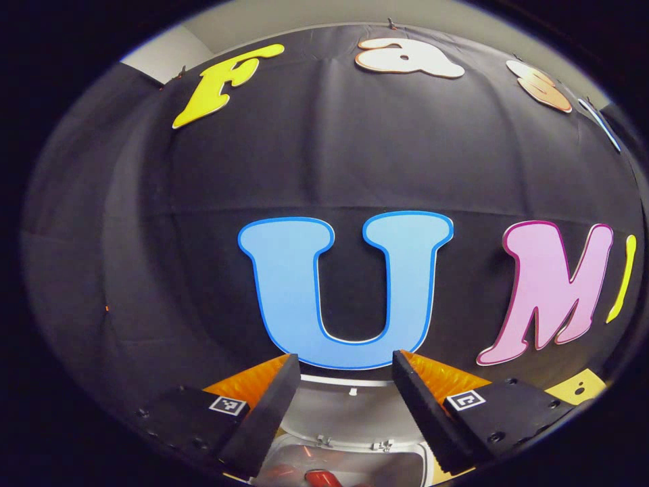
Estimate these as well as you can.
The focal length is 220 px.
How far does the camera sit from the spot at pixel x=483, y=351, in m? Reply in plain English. Roughly 0.259 metres.
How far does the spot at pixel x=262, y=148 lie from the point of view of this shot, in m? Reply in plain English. Looks like 0.342 metres.
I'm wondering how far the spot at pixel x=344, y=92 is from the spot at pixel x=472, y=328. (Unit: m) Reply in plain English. Somewhere around 0.514 metres.
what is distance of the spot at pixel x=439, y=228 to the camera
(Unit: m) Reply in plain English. 0.271 metres, roughly.
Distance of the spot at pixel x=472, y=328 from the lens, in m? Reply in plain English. 0.266 metres or so.
